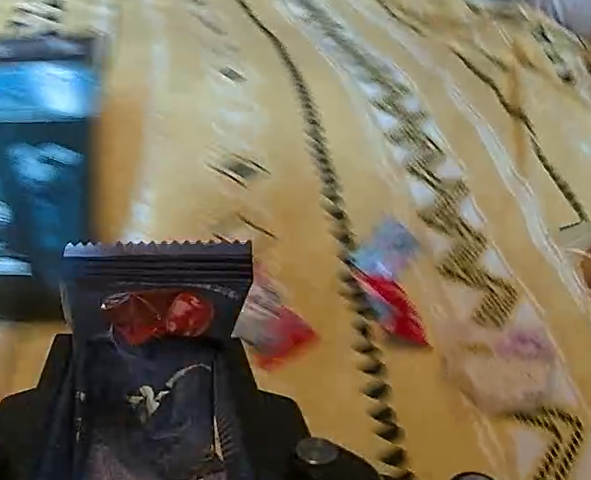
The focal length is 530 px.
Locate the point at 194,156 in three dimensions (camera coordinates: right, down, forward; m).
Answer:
(-0.101, -0.085, 0.525)

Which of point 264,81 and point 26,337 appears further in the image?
point 264,81

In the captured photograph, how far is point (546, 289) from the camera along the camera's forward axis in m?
0.469

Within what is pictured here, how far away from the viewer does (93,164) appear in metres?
0.290

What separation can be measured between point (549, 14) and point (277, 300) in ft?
2.842

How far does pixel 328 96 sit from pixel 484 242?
11.43 inches

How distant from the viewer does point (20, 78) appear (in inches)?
9.58

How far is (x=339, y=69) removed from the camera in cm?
76.0

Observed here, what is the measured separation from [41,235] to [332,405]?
8.58 inches

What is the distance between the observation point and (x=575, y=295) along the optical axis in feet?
1.536

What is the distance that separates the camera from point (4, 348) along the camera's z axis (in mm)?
303

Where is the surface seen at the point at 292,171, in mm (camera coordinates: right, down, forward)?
(-2, -68, 537)

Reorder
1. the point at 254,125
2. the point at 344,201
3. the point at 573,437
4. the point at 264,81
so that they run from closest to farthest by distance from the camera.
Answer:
the point at 573,437
the point at 344,201
the point at 254,125
the point at 264,81

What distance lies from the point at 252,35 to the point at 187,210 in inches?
18.32

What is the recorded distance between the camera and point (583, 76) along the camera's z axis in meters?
0.769

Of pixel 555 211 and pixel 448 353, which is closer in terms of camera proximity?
pixel 448 353

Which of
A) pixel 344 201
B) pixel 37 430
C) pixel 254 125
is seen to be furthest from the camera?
pixel 254 125

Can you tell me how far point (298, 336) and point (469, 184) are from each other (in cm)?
30.8

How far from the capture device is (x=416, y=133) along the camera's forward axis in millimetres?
646

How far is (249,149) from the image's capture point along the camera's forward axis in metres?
0.552

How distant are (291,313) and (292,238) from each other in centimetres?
10.2

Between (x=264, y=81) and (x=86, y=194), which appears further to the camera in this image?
(x=264, y=81)

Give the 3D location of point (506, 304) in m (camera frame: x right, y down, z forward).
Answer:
(0.190, 0.056, 0.444)
